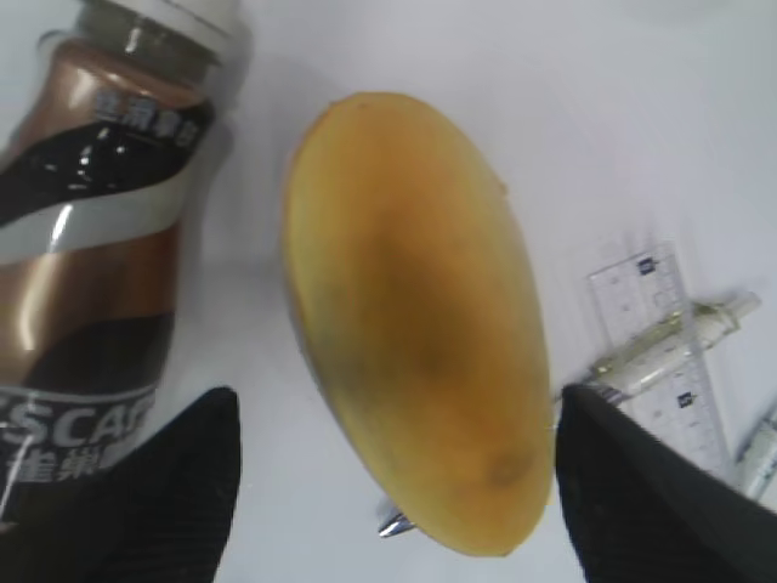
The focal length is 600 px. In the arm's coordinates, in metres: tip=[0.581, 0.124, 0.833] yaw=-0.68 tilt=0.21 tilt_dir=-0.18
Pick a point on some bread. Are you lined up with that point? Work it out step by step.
Bread: pixel (413, 321)
Where the gripper would land: (393, 410)
Error right in the image ≈ 0.004 m
Error up in the image ≈ 0.020 m
Image right, in the arm's axes = (cos(yaw), sin(yaw)) = (cos(-0.68), sin(-0.68)) = (0.778, -0.629)
Image up, in the arm's axes = (-sin(yaw), cos(yaw)) = (0.629, 0.778)
Move = error right × image right + error up × image up = 0.004 × (0.778, -0.629) + 0.020 × (0.629, 0.778) = (0.016, 0.013) m
Goal = tip + move = (0.581, 0.124) + (0.016, 0.013) = (0.597, 0.137) m
Distance to move = √(0.016² + 0.013²) = 0.021 m
Lined up (within 0.02 m)? 0.021 ≥ 0.02, so no
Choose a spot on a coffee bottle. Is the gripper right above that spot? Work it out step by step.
Coffee bottle: pixel (103, 232)
Where the gripper would land: (393, 410)
Error right in the image ≈ -0.057 m
Error up in the image ≈ 0.037 m
Image right, in the arm's axes = (cos(yaw), sin(yaw)) = (cos(-0.68), sin(-0.68)) = (0.778, -0.629)
Image up, in the arm's axes = (-sin(yaw), cos(yaw)) = (0.629, 0.778)
Move = error right × image right + error up × image up = -0.057 × (0.778, -0.629) + 0.037 × (0.629, 0.778) = (-0.021, 0.065) m
Goal = tip + move = (0.581, 0.124) + (-0.021, 0.065) = (0.560, 0.189) m
Distance to move = √((-0.021)² + 0.065²) = 0.068 m
Lined up (within 0.02 m)? 0.068 ≥ 0.02, so no
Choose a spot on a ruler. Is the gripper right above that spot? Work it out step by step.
Ruler: pixel (656, 352)
Where the gripper would land: (393, 410)
Error right in the image ≈ 0.096 m
Error up in the image ≈ -0.014 m (measured in the arm's xy plane; from this camera angle, the point appears above the landing spot)
Image right, in the arm's axes = (cos(yaw), sin(yaw)) = (cos(-0.68), sin(-0.68)) = (0.778, -0.629)
Image up, in the arm's axes = (-sin(yaw), cos(yaw)) = (0.629, 0.778)
Move = error right × image right + error up × image up = 0.096 × (0.778, -0.629) + (-0.014) × (0.629, 0.778) = (0.066, -0.071) m
Goal = tip + move = (0.581, 0.124) + (0.066, -0.071) = (0.647, 0.053) m
Distance to move = √(0.066² + (-0.071)²) = 0.097 m
Lined up (within 0.02 m)? 0.097 ≥ 0.02, so no
